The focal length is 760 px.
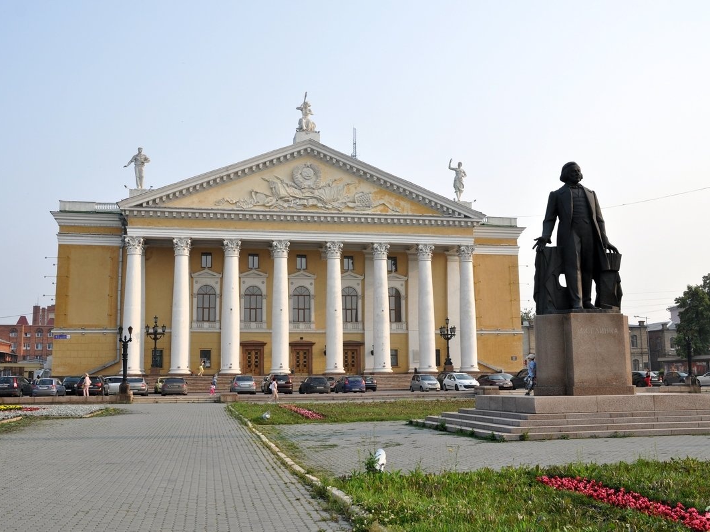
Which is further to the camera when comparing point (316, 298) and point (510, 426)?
point (316, 298)

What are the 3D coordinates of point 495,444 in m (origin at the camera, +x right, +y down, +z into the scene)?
(2.48, 3.15, 13.41)

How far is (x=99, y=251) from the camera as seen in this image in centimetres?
5409

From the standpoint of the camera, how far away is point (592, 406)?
579 inches

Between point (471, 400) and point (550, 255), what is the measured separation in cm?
1646

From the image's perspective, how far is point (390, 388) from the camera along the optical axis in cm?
5172

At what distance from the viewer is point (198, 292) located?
2198 inches

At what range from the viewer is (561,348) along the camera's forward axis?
15.6 m

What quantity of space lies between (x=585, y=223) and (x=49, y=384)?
3637 cm

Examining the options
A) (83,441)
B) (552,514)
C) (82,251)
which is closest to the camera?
(552,514)

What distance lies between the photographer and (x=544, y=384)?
51.2ft

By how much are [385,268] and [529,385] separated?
77.3 ft

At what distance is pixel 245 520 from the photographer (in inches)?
307

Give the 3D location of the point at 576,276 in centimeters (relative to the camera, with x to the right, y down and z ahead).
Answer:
(464, 22, 1592)

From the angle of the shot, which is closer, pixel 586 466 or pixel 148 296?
pixel 586 466

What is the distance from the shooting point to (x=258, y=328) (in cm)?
5597

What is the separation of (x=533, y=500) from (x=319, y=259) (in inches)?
1977

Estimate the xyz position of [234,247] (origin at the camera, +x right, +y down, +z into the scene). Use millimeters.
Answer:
(-8381, -1258, 52840)

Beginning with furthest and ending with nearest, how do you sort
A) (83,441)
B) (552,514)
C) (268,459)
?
(83,441), (268,459), (552,514)

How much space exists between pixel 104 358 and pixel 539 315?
1696 inches

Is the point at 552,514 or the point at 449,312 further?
the point at 449,312

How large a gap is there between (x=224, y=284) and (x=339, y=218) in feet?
30.9

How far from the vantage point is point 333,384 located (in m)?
48.8
